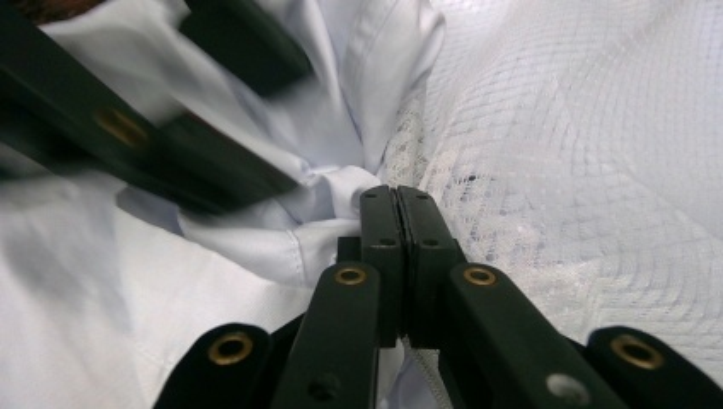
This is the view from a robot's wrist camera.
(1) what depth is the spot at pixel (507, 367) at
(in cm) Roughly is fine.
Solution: Estimated at 5 centimetres.
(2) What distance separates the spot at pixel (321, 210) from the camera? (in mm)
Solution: Estimated at 173 millimetres.
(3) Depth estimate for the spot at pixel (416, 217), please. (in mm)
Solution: Around 94 millimetres.
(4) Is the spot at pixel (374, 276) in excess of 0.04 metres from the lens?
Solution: yep
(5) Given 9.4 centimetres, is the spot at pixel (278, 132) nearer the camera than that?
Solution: nope
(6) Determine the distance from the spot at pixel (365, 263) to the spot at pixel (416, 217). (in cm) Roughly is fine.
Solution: Best guess: 2 centimetres.
